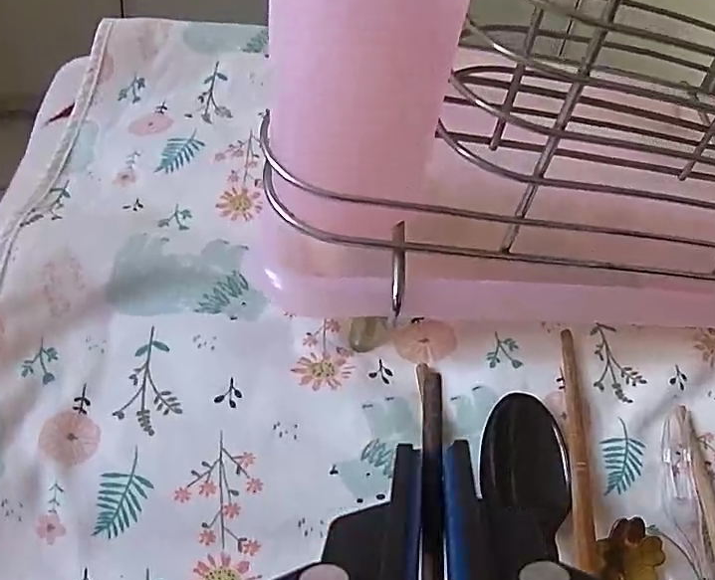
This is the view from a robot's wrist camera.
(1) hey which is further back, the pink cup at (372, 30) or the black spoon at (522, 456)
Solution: the black spoon
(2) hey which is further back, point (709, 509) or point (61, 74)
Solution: point (61, 74)
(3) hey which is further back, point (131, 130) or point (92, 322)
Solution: point (131, 130)
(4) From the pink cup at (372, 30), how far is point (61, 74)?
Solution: 26.5 cm
